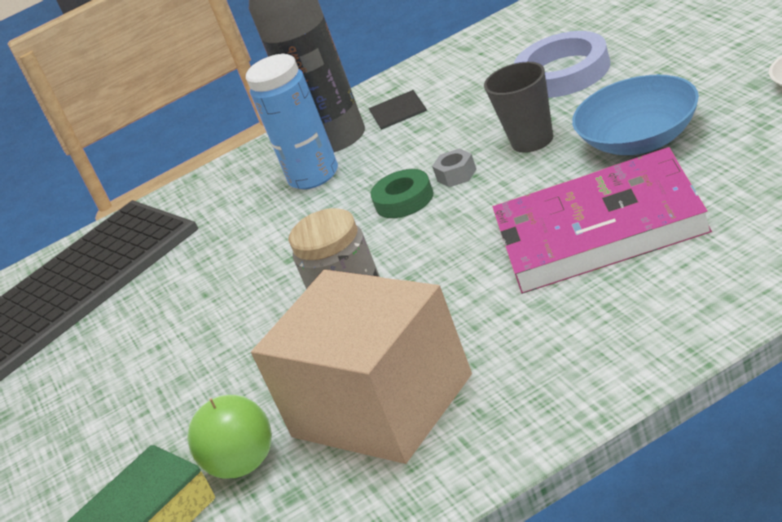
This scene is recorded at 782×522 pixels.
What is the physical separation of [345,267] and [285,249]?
0.215 metres

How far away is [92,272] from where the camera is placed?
1465 mm

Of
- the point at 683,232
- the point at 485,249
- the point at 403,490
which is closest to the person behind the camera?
the point at 403,490

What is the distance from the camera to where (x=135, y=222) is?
1.528 m

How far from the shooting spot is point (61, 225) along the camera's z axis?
3753 mm

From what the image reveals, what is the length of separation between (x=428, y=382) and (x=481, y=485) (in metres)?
0.104

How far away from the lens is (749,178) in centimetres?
125.0

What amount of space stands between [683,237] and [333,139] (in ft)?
1.603

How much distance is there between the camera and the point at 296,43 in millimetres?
1472

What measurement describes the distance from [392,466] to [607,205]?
1.115 ft

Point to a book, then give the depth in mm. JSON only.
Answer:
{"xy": [599, 219], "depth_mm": 1229}

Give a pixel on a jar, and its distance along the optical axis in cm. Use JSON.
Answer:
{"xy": [292, 121], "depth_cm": 144.4}

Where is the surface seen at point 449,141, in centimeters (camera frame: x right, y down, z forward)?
(6.5, -13.3, 148.6)

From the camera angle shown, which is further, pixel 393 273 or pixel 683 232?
pixel 393 273

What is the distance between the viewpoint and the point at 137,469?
1.119 meters

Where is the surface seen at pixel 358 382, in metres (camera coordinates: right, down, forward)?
(-0.025, 0.095, 1.039)

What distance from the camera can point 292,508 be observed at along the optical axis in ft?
3.537

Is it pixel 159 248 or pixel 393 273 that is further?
pixel 159 248

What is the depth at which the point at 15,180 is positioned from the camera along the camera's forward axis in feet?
13.449
